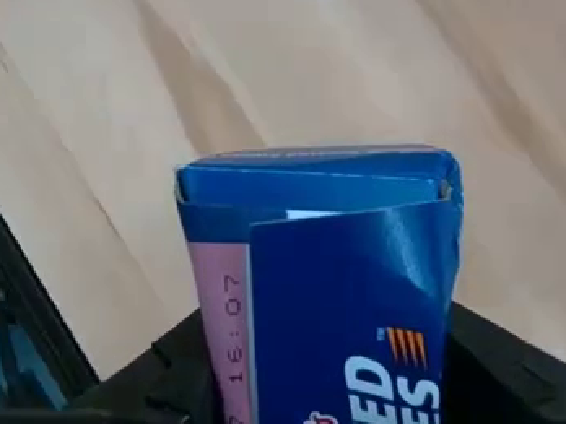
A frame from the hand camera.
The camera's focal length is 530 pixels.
Farther one, the spot at pixel (33, 5) or the blue cereal box at (321, 325)?
Answer:
spot at pixel (33, 5)
Is the spot at pixel (478, 283) less than 40 cm from the camera?
Answer:
yes
Is the spot at pixel (327, 95) more distant from the camera than 10 cm?
Answer:
yes
Check if the spot at pixel (181, 200) is closer to camera than the spot at pixel (36, 367).
Answer:
yes
What is the true 3D distance from the blue cereal box at (321, 325) to the spot at pixel (156, 117)? I need it in cm. A rough figure will do.
Answer:
19
How far would I have to move to get from the spot at pixel (181, 200) to the spot at pixel (67, 351) in a straight line? I need it in cm. A rough figure will do.
Answer:
22
What depth would a depth sensor at the camera report for the spot at pixel (156, 117)? I need it in cm. A rough figure will do.
Answer:
24
